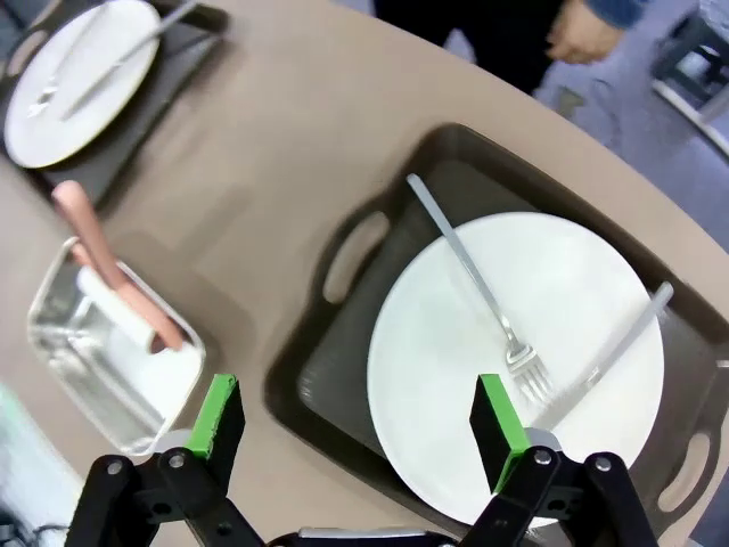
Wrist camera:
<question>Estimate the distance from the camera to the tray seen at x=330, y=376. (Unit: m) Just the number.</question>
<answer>0.338</answer>
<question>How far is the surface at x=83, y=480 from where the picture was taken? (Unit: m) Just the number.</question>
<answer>0.330</answer>
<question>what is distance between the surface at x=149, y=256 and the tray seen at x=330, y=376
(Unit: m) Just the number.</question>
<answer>0.209</answer>
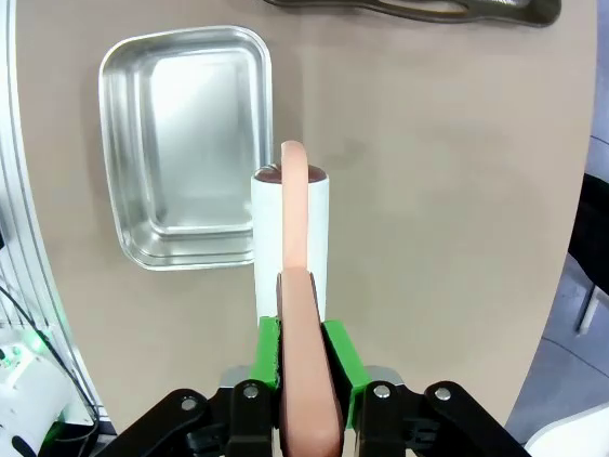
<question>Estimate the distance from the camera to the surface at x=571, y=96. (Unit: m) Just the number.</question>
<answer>0.341</answer>
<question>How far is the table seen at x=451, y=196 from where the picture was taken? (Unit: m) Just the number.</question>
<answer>0.373</answer>
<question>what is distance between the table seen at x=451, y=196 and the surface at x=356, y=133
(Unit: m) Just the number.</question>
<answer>0.117</answer>
